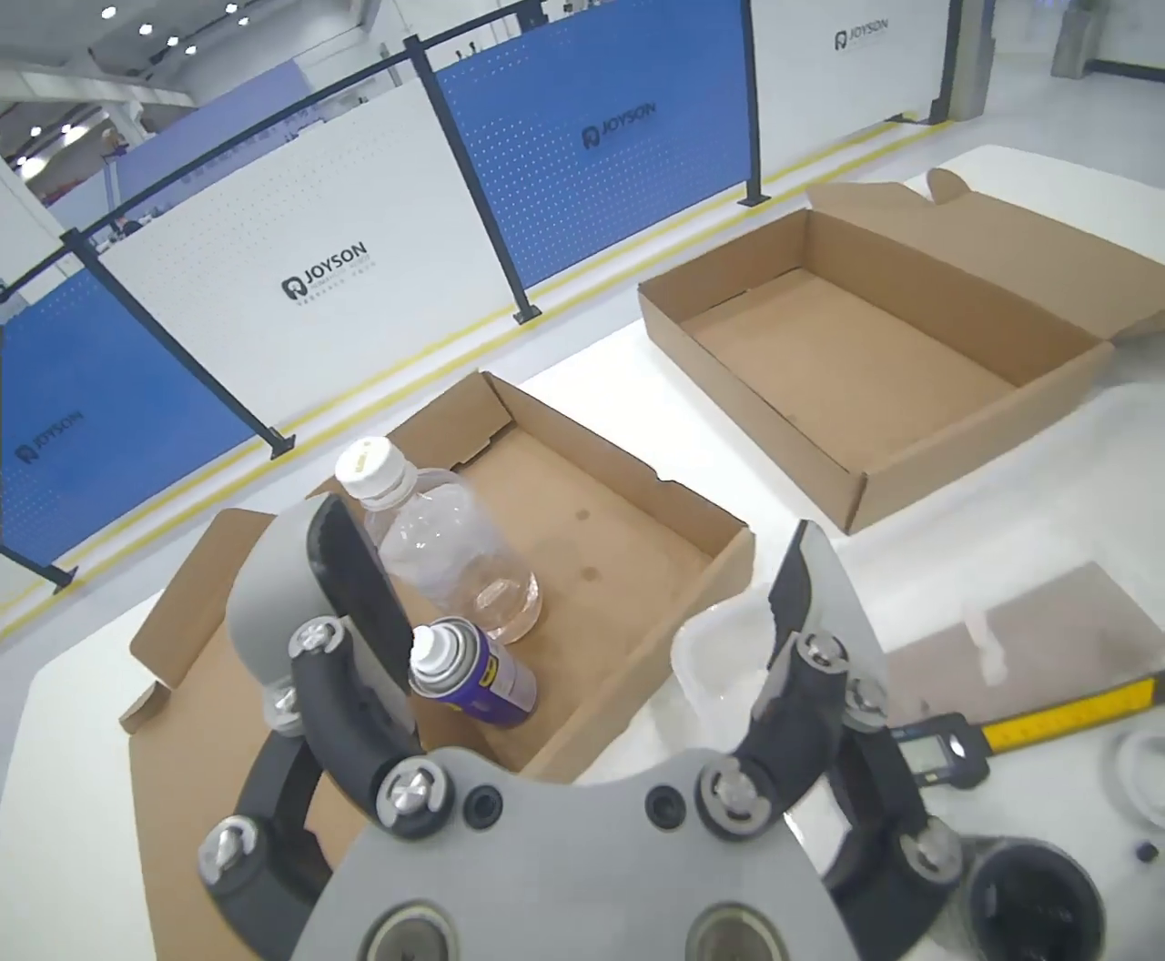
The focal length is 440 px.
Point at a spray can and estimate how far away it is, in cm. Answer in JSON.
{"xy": [473, 672], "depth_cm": 22.2}
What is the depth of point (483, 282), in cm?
219.8
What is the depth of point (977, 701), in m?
0.23
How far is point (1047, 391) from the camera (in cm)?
26.1
